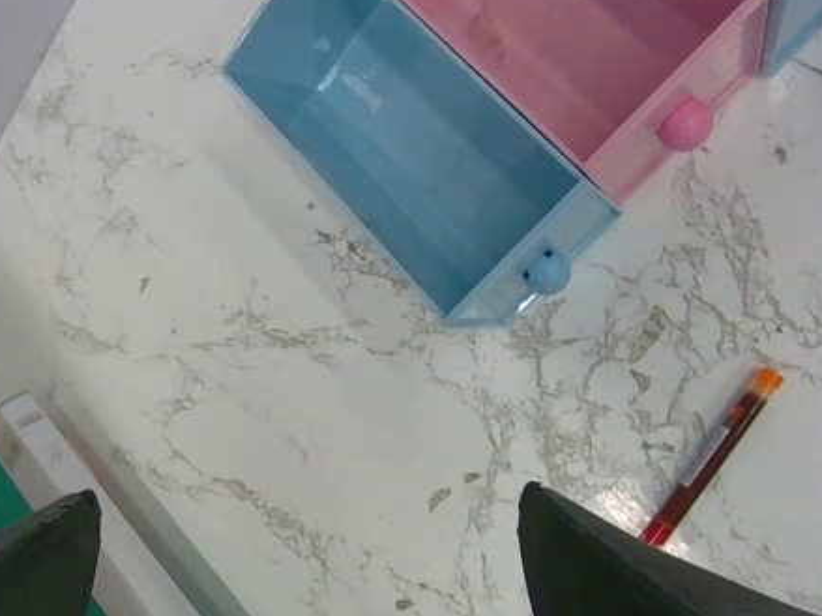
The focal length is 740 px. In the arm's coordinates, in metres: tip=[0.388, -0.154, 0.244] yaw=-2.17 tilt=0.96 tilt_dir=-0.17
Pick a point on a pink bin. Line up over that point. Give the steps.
Pink bin: at (622, 53)
Spot straight below the gripper: (562, 433)
Gap right in the image ≈ 0.028 m
Gap up in the image ≈ 0.167 m
Image right, in the arm's axes = (cos(yaw), sin(yaw)) = (cos(-2.17), sin(-2.17)) = (-0.564, -0.826)
Image up, in the arm's axes = (-sin(yaw), cos(yaw)) = (0.826, -0.564)
Move = gap right × image right + gap up × image up = 0.028 × (-0.564, -0.826) + 0.167 × (0.826, -0.564) = (0.122, -0.117) m
Target = tip + move = (0.388, -0.154) + (0.122, -0.117) = (0.510, -0.271) m
Length of the move = √(0.122² + (-0.117)²) = 0.169 m
Lined up to begin with (within 0.02 m)? 0.169 ≥ 0.02, so no
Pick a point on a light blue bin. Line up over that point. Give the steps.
Light blue bin: at (480, 210)
Spot straight below the gripper: (562, 433)
Gap right in the image ≈ -0.036 m
Gap up in the image ≈ 0.106 m
Image right, in the arm's axes = (cos(yaw), sin(yaw)) = (cos(-2.17), sin(-2.17)) = (-0.564, -0.826)
Image up, in the arm's axes = (-sin(yaw), cos(yaw)) = (0.826, -0.564)
Move = gap right × image right + gap up × image up = -0.036 × (-0.564, -0.826) + 0.106 × (0.826, -0.564) = (0.108, -0.030) m
Target = tip + move = (0.388, -0.154) + (0.108, -0.030) = (0.496, -0.184) m
Length of the move = √(0.108² + (-0.030)²) = 0.112 m
Lined up to begin with (within 0.02 m)? 0.112 ≥ 0.02, so no
